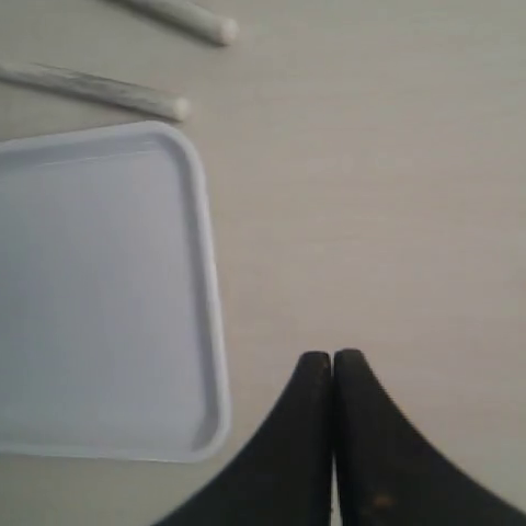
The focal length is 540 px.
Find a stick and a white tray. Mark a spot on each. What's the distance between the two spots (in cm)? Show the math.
Stick: at (56, 79), depth ~ 31.9 cm
White tray: at (100, 362), depth ~ 33.2 cm
Difference across the image ~ 17.0 cm
Depth difference = 33.2 - 31.9 = 1.3 cm
Distance = sqrt(difference across the image**2 + depth difference**2) = sqrt(17.0**2 + 1.3**2) = 17.0 cm
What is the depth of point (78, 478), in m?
0.34
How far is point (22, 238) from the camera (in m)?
0.34
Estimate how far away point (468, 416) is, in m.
0.28
